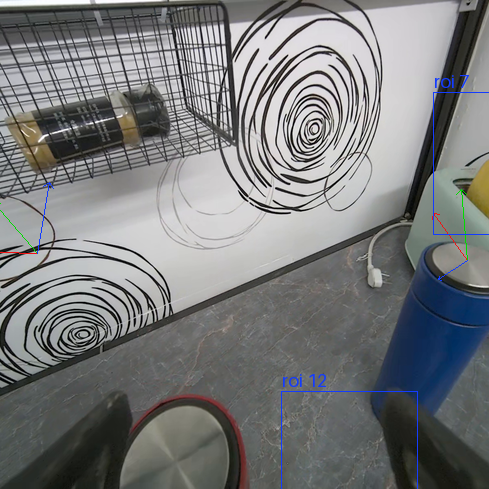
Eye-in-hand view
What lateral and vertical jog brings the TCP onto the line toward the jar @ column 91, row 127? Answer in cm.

Translate 12.1 cm left and 7.1 cm up.

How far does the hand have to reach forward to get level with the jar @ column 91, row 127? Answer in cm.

About 15.6 cm.

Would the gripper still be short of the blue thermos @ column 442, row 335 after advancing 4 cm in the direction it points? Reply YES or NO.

YES

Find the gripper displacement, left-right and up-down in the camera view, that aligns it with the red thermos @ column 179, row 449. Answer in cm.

3.6 cm left and 5.3 cm down in the gripper frame.

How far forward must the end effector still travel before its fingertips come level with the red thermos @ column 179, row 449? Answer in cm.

Looks like 1.4 cm.

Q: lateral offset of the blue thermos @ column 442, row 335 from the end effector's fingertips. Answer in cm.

Just about 15.2 cm right.

